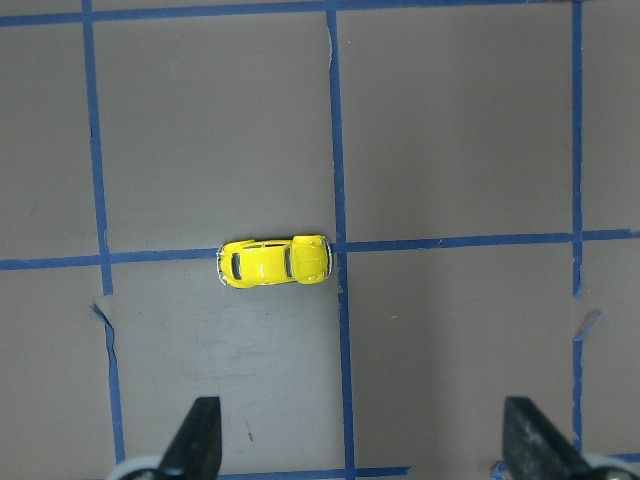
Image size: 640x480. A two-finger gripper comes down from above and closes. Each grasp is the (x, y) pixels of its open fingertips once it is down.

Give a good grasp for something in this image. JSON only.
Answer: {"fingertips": [[272, 229], [277, 290]]}

